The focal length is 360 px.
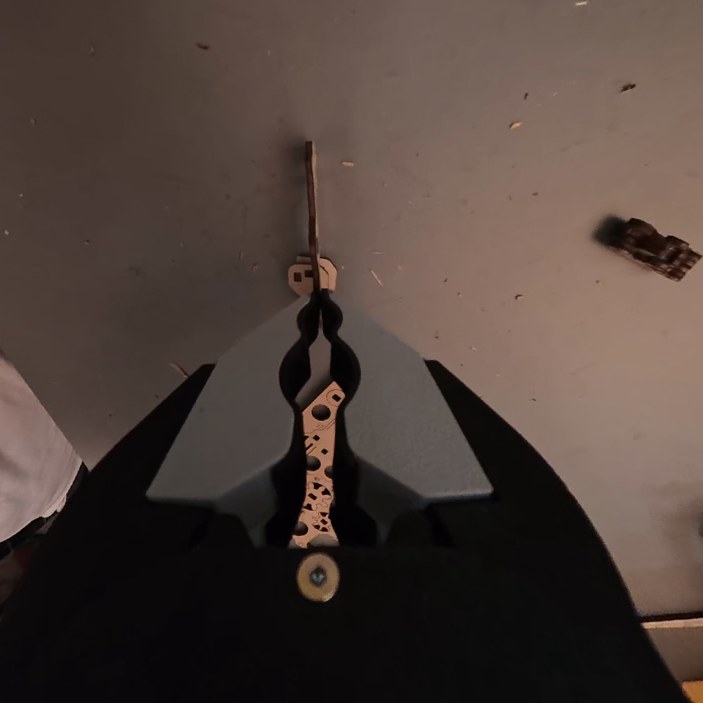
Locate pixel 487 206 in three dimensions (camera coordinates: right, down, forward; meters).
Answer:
(0.055, -0.062, 0.151)

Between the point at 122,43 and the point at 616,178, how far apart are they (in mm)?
201

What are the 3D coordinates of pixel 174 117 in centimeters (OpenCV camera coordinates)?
(-7.4, -9.8, 13.7)

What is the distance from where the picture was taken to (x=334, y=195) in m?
0.15

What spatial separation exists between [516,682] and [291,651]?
1.03 inches

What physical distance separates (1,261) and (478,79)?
0.762 feet

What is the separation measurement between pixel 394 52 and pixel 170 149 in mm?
98

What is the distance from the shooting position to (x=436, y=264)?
0.16m

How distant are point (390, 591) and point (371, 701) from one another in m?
0.01

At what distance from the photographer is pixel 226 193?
5.89 inches

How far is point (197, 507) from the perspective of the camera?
0.208 feet

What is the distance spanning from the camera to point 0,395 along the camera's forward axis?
0.815ft

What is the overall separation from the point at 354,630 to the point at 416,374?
0.06 meters

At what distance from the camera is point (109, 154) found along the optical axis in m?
0.14

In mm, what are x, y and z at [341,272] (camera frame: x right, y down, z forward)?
(-5, -38, 165)

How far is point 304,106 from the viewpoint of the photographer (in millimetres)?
135

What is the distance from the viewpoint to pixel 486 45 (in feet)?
0.41

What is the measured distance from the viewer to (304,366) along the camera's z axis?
0.11m
